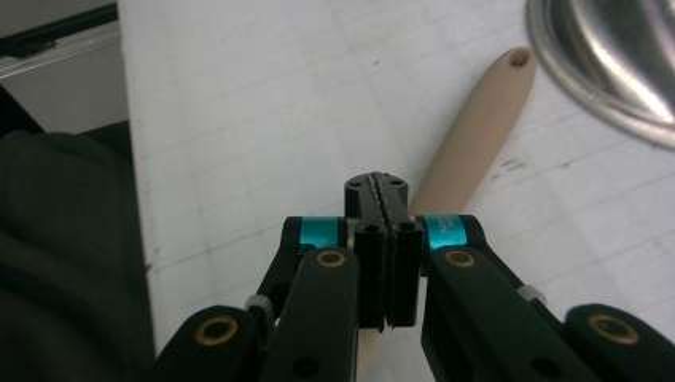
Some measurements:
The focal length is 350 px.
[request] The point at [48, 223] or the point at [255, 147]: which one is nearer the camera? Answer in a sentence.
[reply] The point at [255, 147] is closer.
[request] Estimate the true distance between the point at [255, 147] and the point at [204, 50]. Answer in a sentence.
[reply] My estimate is 8cm.
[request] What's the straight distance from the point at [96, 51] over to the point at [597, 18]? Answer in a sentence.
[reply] It's about 145cm.
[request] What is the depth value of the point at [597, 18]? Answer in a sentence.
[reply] Its depth is about 17cm.
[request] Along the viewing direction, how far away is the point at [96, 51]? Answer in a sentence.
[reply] That's 118cm.
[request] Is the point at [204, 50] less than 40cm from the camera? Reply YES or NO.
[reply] YES
